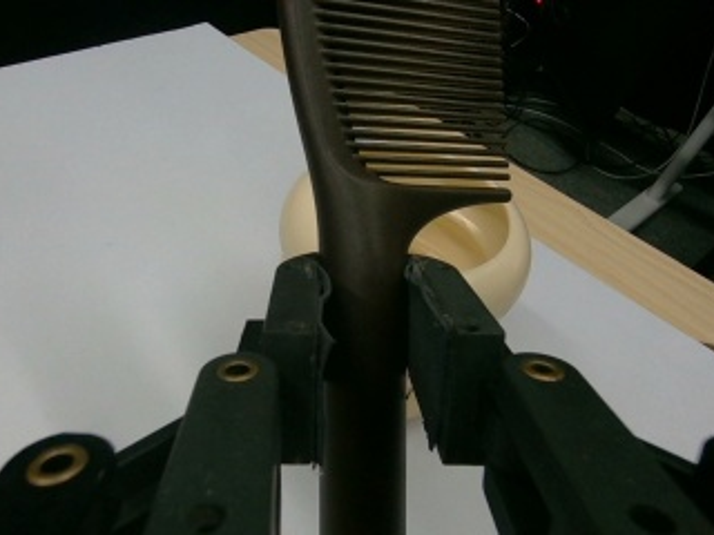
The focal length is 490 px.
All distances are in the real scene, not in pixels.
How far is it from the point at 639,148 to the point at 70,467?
78.02 inches

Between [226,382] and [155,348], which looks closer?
[226,382]

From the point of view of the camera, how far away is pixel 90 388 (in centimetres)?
22.3

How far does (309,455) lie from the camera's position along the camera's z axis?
0.076m

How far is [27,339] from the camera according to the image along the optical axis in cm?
23.5

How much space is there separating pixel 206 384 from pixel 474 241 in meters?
0.188

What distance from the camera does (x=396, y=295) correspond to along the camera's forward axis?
0.309 ft

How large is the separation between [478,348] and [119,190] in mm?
311

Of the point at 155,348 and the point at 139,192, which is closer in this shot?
the point at 155,348

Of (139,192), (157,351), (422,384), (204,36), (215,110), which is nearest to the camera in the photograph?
(422,384)

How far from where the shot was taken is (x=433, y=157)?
10.3 centimetres

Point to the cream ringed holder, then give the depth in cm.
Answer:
(507, 250), 18.4 cm

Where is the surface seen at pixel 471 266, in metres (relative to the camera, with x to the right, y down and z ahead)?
(0.056, -0.001, 0.242)

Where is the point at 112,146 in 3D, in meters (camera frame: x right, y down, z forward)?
(-0.183, -0.091, 0.349)

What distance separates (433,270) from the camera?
0.095 m

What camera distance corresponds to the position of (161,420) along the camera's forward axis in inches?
8.62

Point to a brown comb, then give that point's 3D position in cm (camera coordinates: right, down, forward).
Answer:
[409,123], at (1.1, -3.0, 10.1)

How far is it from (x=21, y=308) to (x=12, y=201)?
92 mm

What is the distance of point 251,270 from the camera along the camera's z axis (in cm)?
28.7
